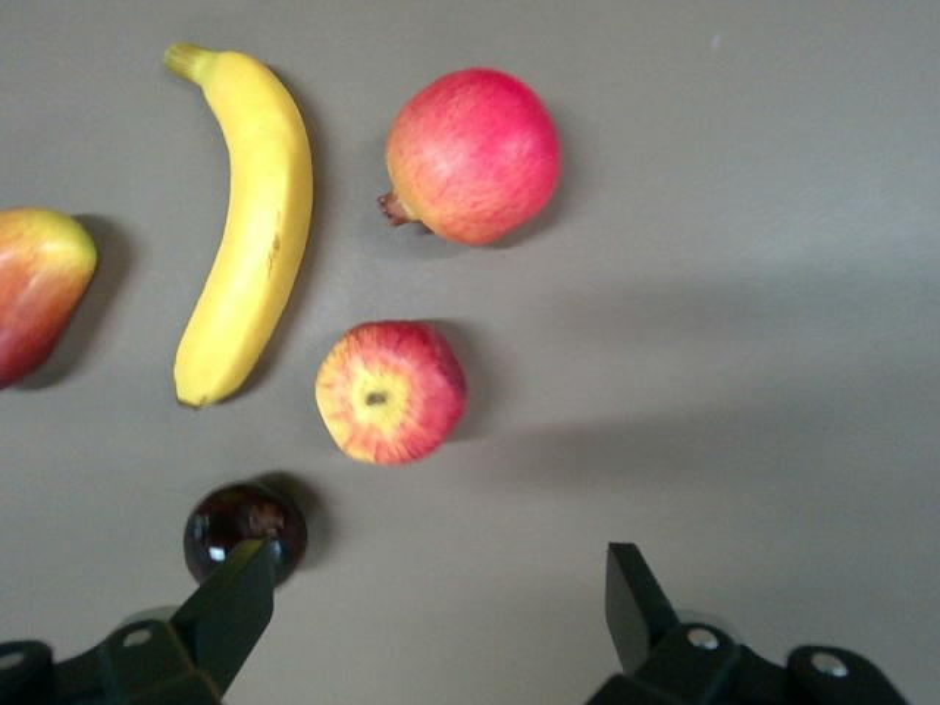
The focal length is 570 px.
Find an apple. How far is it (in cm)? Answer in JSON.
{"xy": [389, 382], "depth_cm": 25.1}
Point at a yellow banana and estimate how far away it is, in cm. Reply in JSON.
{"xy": [240, 307], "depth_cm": 28.2}
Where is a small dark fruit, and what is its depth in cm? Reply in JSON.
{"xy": [237, 513], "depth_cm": 28.1}
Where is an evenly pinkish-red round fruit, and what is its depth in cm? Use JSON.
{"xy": [472, 146], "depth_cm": 22.9}
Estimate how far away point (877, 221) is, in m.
0.286
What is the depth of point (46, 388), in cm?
33.2
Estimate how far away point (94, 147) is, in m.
0.316
